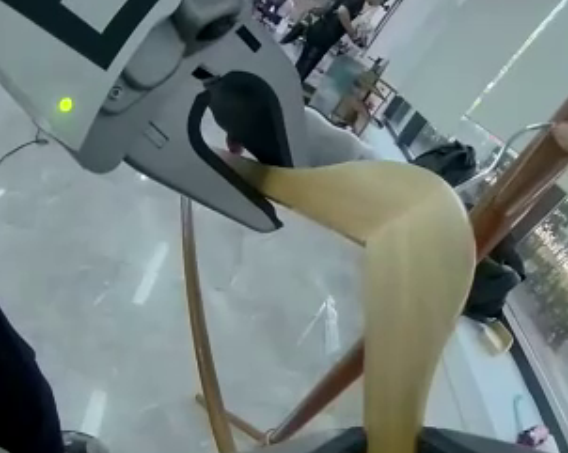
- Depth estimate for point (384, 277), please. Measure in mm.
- 105 mm.
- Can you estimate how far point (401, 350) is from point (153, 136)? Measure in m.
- roughly 0.140 m
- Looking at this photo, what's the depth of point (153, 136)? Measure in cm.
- 13.4 cm from the camera.
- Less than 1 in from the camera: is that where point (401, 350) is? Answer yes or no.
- No.
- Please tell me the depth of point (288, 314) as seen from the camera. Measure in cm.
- Roughly 104.3 cm from the viewpoint.
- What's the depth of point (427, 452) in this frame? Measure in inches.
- 2.7 in.
